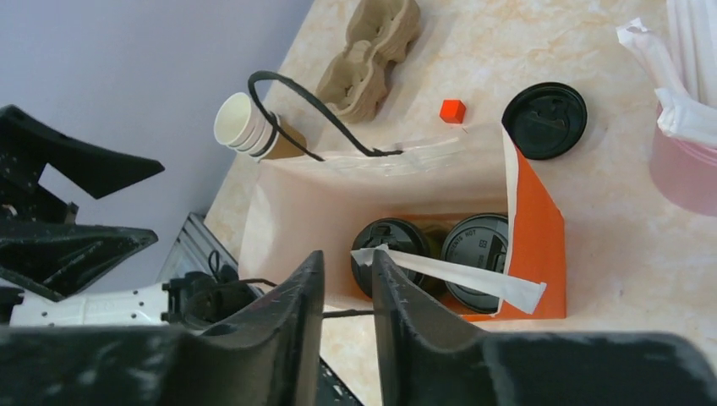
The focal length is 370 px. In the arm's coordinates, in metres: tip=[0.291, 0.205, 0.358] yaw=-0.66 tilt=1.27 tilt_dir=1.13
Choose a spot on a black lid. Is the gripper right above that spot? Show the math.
Black lid: at (546, 112)
Going straight down, the gripper lands at: (446, 283)
Error right in the picture ≈ 0.061 m
Error up in the picture ≈ 0.220 m
Picture right, in the arm's axes = (cos(yaw), sin(yaw)) = (cos(-0.66), sin(-0.66)) = (0.790, -0.613)
Picture up, in the arm's axes = (-sin(yaw), cos(yaw)) = (0.613, 0.790)
Move = error right × picture right + error up × picture up = 0.061 × (0.790, -0.613) + 0.220 × (0.613, 0.790) = (0.183, 0.136) m
Target = tip + move = (0.291, 0.205) + (0.183, 0.136) = (0.474, 0.341) m
Distance to move = √(0.183² + 0.136²) = 0.228 m
Lined up (within 0.02 m)? 0.228 ≥ 0.02, so no
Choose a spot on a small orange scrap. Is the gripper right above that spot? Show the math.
Small orange scrap: at (454, 107)
Going straight down, the gripper lands at: (446, 283)
Error right in the picture ≈ -0.047 m, ignoring height (the point only appears right of the landing spot because of the viewpoint)
Error up in the picture ≈ 0.261 m
Picture right, in the arm's axes = (cos(yaw), sin(yaw)) = (cos(-0.66), sin(-0.66)) = (0.790, -0.613)
Picture up, in the arm's axes = (-sin(yaw), cos(yaw)) = (0.613, 0.790)
Move = error right × picture right + error up × picture up = -0.047 × (0.790, -0.613) + 0.261 × (0.613, 0.790) = (0.123, 0.235) m
Target = tip + move = (0.291, 0.205) + (0.123, 0.235) = (0.414, 0.440) m
Distance to move = √(0.123² + 0.235²) = 0.265 m
Lined up (within 0.02 m)? 0.265 ≥ 0.02, so no
